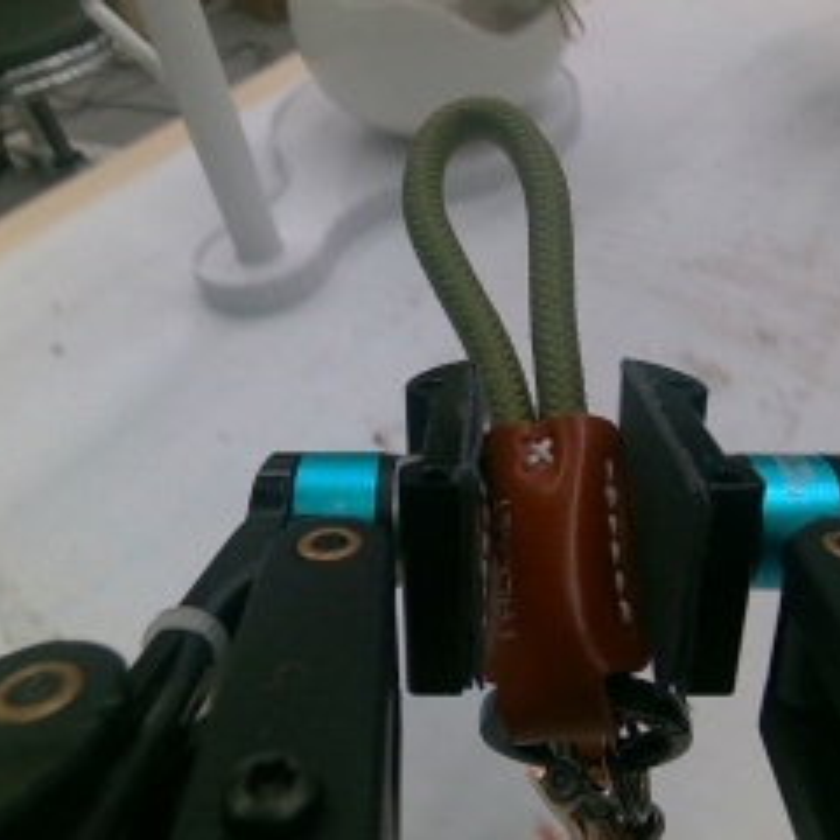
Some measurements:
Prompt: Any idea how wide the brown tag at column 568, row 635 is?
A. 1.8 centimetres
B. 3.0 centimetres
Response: A.

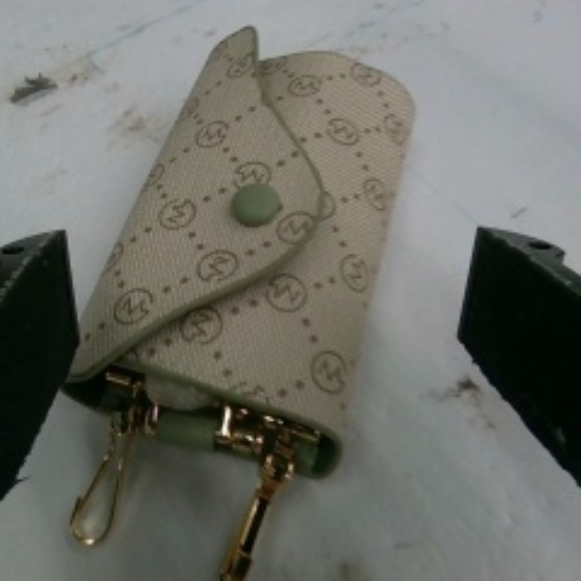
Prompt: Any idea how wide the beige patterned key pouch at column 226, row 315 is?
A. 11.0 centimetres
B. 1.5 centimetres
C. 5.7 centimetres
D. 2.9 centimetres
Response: C.

